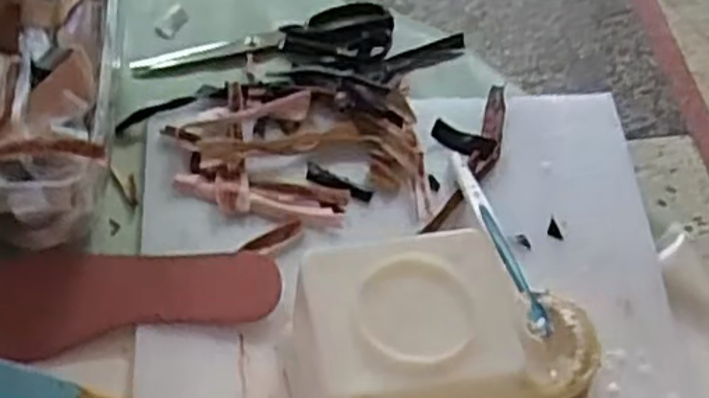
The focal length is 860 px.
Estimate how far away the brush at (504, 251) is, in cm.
60.1
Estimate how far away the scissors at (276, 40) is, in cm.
72.1
